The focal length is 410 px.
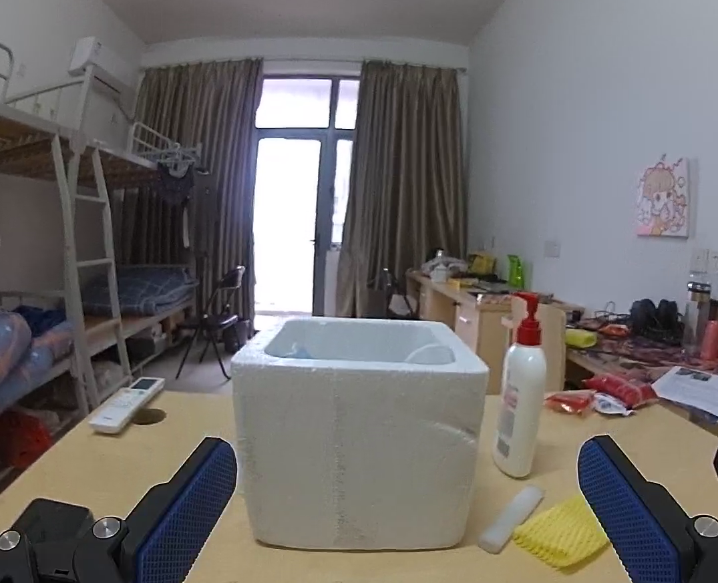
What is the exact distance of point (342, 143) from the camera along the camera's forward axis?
381.4cm

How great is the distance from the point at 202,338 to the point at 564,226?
284.2 cm

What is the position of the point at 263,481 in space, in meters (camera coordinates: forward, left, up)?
(0.273, 0.073, -0.136)

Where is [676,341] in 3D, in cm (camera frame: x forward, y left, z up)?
(97.9, -96.4, -14.0)

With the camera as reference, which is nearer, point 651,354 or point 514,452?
point 514,452

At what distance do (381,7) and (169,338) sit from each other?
3.367m

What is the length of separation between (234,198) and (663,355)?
3.554 meters

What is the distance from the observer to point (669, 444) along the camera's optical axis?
42.2 centimetres

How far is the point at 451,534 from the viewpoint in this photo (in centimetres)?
28.3

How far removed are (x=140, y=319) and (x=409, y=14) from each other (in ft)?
11.080

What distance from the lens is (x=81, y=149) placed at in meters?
1.563

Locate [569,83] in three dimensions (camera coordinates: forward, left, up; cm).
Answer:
(185.7, -112.2, 118.8)

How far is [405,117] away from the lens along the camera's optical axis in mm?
3639

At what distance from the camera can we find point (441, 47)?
11.888ft

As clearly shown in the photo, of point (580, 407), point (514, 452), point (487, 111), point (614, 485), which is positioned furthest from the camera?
point (487, 111)

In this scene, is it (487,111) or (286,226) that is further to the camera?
(286,226)

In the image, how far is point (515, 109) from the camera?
2.628 metres

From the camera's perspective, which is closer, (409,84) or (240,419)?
(240,419)

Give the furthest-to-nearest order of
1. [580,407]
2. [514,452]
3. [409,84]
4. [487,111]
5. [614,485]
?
[409,84]
[487,111]
[580,407]
[514,452]
[614,485]

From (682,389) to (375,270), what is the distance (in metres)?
3.166

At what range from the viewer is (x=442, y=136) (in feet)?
12.044

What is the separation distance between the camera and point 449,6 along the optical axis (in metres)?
2.926

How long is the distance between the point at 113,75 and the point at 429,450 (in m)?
4.059
